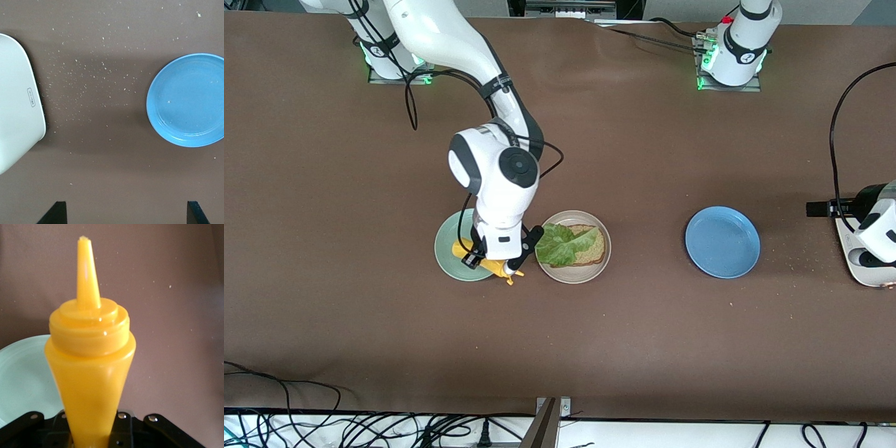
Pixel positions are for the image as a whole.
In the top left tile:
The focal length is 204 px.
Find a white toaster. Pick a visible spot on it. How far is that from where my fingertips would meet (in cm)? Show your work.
Where the fingertips would meet: pixel (127, 205), depth ≈ 16.4 cm
White toaster: pixel (2, 100), depth ≈ 32.0 cm
Forward = object depth - fingertip depth = 32.0 - 16.4 = 15.6 cm
Right of the fingertips ≈ -20.9 cm
Down from the fingertips ≈ -10.7 cm
Distance = √(forward² + right² + down²) = √(15.6² + (-20.9)² + (-10.7)²) = 28.2 cm
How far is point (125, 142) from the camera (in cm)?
48.4
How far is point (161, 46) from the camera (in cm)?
38.5
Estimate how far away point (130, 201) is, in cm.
56.8
